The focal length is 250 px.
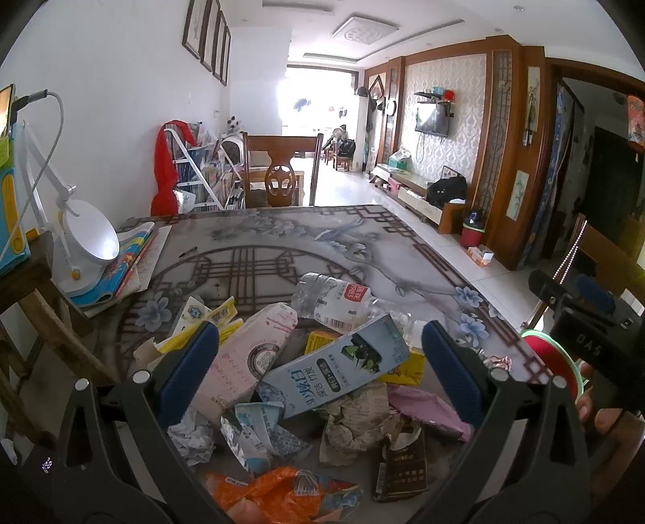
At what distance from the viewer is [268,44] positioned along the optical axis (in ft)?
8.015

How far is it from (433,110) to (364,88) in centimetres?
240.8

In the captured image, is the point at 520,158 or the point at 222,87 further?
the point at 222,87

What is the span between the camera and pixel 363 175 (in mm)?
4705

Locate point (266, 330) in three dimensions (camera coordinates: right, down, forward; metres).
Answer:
(-0.057, 0.081, 0.246)

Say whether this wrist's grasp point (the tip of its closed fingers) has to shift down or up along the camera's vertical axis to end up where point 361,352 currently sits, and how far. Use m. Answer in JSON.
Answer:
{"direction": "down", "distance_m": 0.055}

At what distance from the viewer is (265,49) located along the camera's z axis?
8.160ft

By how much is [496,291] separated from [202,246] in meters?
2.107

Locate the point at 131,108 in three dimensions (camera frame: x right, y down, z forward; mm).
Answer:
(-680, -520, 578)

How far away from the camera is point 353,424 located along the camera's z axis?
0.588 feet

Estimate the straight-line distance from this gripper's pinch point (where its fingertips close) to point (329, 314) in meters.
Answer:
0.144

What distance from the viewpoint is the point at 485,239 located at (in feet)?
7.229

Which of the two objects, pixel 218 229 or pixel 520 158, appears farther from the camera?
pixel 520 158

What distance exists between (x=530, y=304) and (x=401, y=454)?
2.183 meters

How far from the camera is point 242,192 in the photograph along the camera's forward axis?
1.656 meters

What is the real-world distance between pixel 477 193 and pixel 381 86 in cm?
310.0

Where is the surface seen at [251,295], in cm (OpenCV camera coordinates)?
(-11.4, 6.9, 39.1)

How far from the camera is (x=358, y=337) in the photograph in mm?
214

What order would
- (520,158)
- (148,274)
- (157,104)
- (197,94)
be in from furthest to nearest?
(520,158), (197,94), (157,104), (148,274)

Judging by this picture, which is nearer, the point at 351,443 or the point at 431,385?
the point at 351,443

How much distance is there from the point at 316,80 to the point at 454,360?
5.502 m

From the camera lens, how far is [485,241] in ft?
7.203

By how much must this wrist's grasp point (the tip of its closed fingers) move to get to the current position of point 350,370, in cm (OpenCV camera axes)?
(2.7, 7.1, 7.5)

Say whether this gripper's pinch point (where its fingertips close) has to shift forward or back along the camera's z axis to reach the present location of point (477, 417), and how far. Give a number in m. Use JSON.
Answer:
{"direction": "back", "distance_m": 0.076}

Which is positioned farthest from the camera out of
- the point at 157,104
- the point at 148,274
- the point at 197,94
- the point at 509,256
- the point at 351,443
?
the point at 509,256

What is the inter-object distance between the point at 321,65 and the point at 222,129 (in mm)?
2922

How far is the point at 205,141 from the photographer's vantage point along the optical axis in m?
1.461
